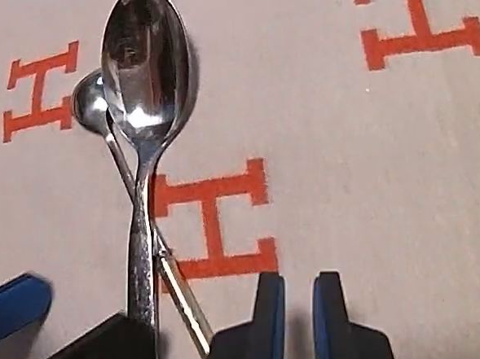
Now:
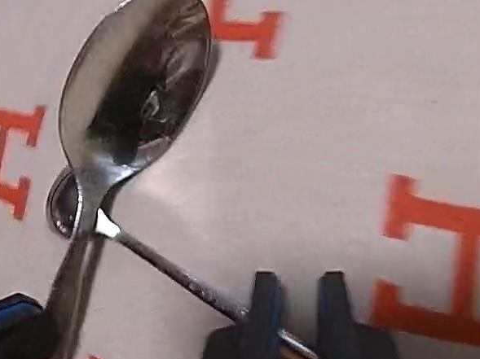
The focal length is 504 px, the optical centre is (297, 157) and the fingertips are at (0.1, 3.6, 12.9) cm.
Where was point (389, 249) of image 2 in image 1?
[160, 226]
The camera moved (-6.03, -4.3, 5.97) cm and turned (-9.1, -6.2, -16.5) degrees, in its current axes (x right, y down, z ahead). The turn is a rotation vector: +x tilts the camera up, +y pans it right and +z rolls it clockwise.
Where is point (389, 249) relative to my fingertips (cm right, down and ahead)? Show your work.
Same point in image 1: (160, 226)
Lens distortion: small
With the camera's turn undone = (160, 226) rotated by (9.1, 6.2, 16.5) degrees = (215, 113)
Disparity in x = 215 - 389 = -174 px
Pixels from centre = 215 - 297 = -82 px
Depth = (focal length * move right - pixels from centre * move ahead) / disparity = (504 * (-6.03) - (-82) * 5.97) / (-174) = (-3039.12 - (-489.54)) / (-174) = -2549.58 / (-174) = 14.7 cm
Right of the camera ~ 2.8 cm
Down from the camera ~ 2.8 cm
From the fingertips = (right, down, depth) - fingertips = (2.8, 2.8, 14.7) - (0.1, 3.6, 12.9) = (2.7, -0.8, 1.8) cm
Between the fingers? no
